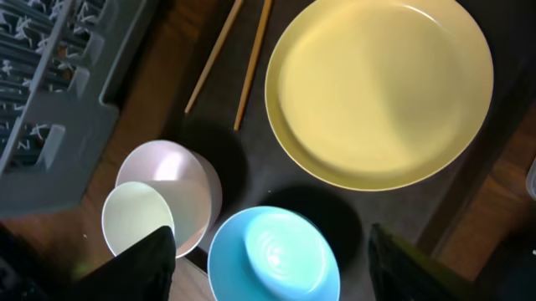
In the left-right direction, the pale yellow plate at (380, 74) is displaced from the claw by 104mm right.
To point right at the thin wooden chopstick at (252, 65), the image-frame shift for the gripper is up.
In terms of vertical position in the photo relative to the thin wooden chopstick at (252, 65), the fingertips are further down.
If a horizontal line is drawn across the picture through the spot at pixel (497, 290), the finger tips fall above it.
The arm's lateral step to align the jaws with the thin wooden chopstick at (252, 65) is 15mm left.
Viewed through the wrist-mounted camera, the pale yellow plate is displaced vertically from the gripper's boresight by 30mm up.
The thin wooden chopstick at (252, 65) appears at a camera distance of 288mm.
